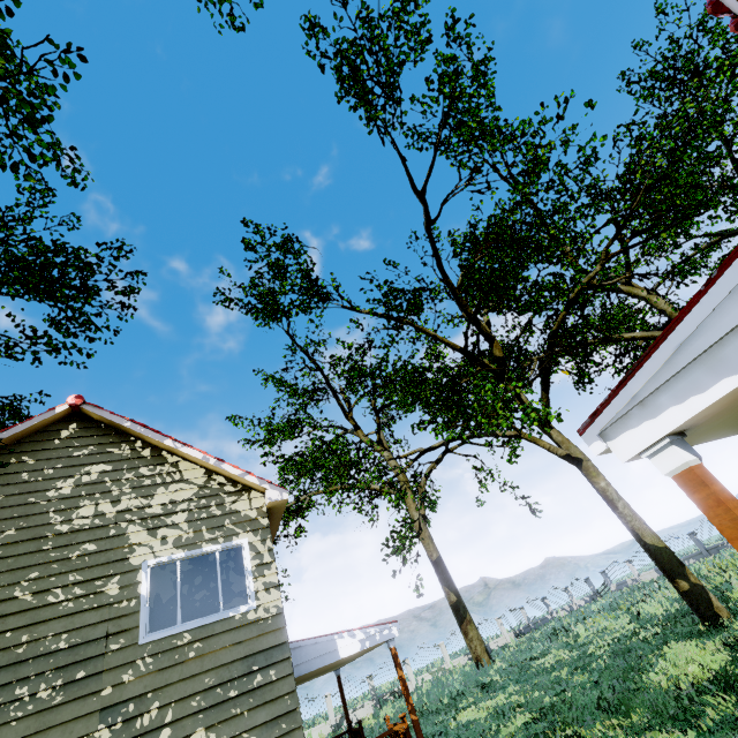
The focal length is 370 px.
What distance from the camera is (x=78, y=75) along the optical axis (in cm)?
415

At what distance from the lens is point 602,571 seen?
36.6m

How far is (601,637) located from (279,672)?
17.8 meters

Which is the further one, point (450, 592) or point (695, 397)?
point (450, 592)

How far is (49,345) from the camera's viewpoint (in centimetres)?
783

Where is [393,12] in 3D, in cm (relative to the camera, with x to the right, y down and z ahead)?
(82, -1180, 1220)

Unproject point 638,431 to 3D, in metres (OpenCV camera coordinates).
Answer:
(1.65, 0.38, 2.26)

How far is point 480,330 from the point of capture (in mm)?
18359

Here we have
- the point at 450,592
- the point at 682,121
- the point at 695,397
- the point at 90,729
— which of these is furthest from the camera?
the point at 450,592

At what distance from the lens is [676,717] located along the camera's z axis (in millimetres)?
6602

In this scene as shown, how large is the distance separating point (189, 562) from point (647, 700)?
967 centimetres

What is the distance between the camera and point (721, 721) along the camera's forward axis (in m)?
5.78

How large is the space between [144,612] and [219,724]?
7.50 feet

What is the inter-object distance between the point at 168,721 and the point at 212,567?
7.59 feet

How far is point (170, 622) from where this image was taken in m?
6.88

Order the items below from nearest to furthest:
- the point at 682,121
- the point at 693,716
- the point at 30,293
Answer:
the point at 693,716, the point at 30,293, the point at 682,121

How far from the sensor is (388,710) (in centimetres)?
2295

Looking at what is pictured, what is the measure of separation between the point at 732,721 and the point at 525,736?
5184 millimetres

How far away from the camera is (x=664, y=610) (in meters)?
16.0

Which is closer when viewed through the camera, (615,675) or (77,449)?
(77,449)

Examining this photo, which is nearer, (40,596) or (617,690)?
(40,596)

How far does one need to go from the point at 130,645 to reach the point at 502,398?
1248 cm

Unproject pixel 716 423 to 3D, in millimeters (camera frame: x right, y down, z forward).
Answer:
(2254, 355, 2393)
